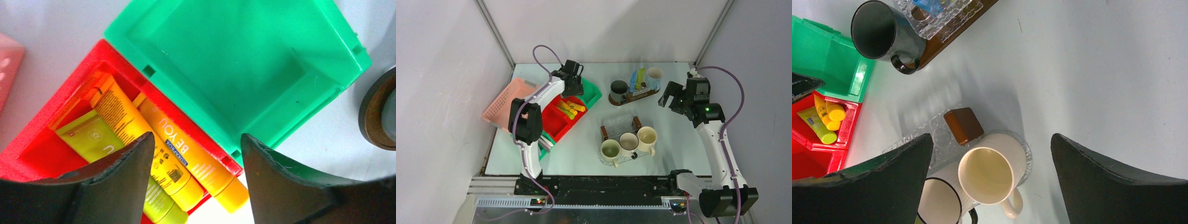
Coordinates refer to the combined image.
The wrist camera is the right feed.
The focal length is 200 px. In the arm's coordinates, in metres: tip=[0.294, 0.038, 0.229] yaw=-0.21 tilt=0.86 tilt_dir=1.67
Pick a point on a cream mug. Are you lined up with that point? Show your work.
Cream mug: pixel (990, 175)
Going straight down, the gripper lands at: (1033, 113)
Gap right in the image ≈ -0.078 m
Gap up in the image ≈ -0.120 m
Image right, in the arm's axes = (cos(yaw), sin(yaw)) = (cos(-0.21), sin(-0.21)) = (0.978, -0.208)
Image up, in the arm's axes = (-sin(yaw), cos(yaw)) = (0.208, 0.978)
Move = gap right × image right + gap up × image up = -0.078 × (0.978, -0.208) + (-0.120) × (0.208, 0.978) = (-0.101, -0.101) m
Target = tip + move = (0.294, 0.038) + (-0.101, -0.101) = (0.193, -0.063) m
Length of the move = √((-0.101)² + (-0.101)²) = 0.143 m
Lined up (within 0.02 m)? 0.143 ≥ 0.02, so no
